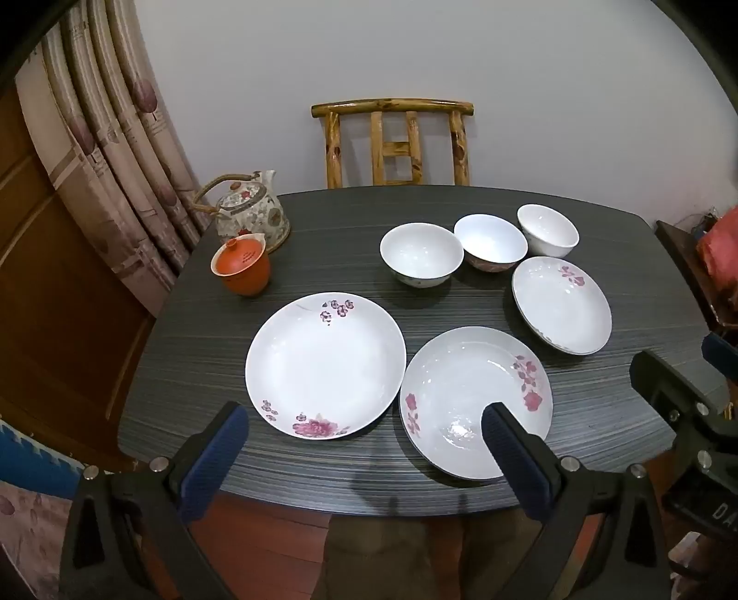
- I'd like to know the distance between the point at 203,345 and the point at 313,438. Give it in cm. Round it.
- Around 24 centimetres.
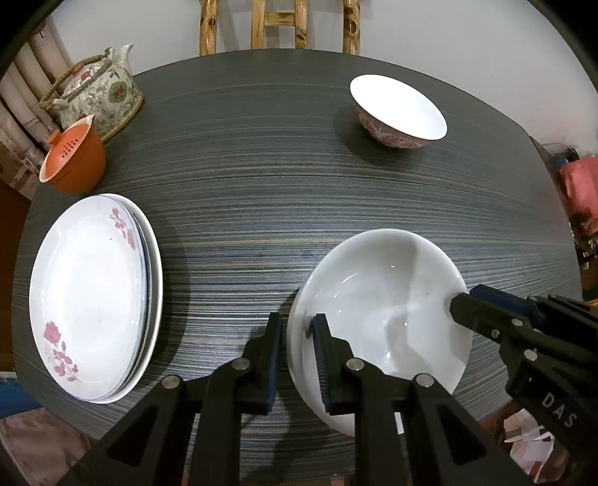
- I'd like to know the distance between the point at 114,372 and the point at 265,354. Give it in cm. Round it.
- Around 15 centimetres.
